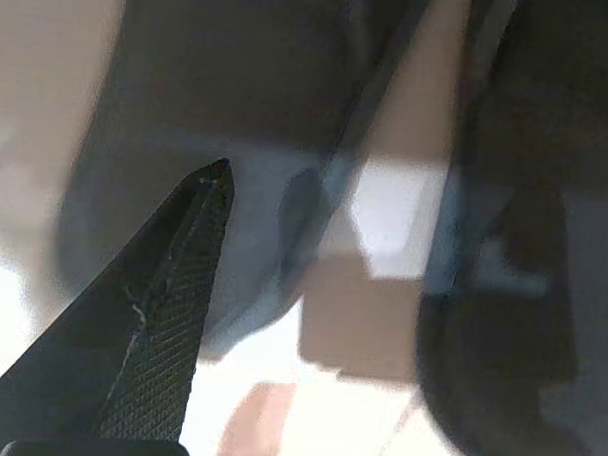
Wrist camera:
[request] Can you tell how far the slippers at (x=521, y=175) is from the camera? (in m) Roughly is fine.
[reply] Depth: 0.17 m.
[request] Can you tell how far the spot at pixel (x=519, y=64) is from the camera? (in m) Roughly is fine.
[reply] Depth: 0.17 m.
[request] Can you tell how far the spot at pixel (x=592, y=63) is from the camera? (in m) Roughly is fine.
[reply] Depth: 0.17 m.
[request] Can you tell how far the spot at pixel (x=594, y=106) is from the camera? (in m) Roughly is fine.
[reply] Depth: 0.17 m.
[request] Can you tell how far the spot at pixel (x=284, y=264) is from the camera? (in m) Roughly is fine.
[reply] Depth: 0.18 m.
[request] Can you tell how far the spot at pixel (x=509, y=51) is from the camera? (in m) Roughly is fine.
[reply] Depth: 0.17 m.
[request] What is the true 3D distance from the slippers at (x=521, y=175) to the spot at pixel (x=509, y=51)? (in m) Roughly is fine.
[reply] Close to 0.04 m.
[request] What's the camera's distance to the spot at pixel (x=380, y=142)? (in m) Roughly is fine.
[reply] The depth is 0.18 m.
